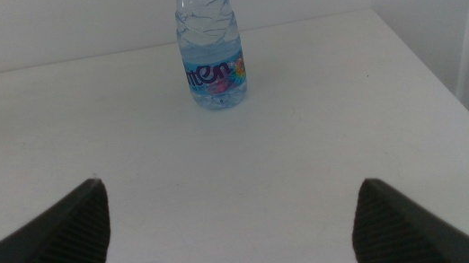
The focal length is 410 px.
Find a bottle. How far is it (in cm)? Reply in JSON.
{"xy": [207, 29], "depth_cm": 40.7}
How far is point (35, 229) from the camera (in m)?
0.086
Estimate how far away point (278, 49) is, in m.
0.564
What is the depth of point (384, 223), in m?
0.100
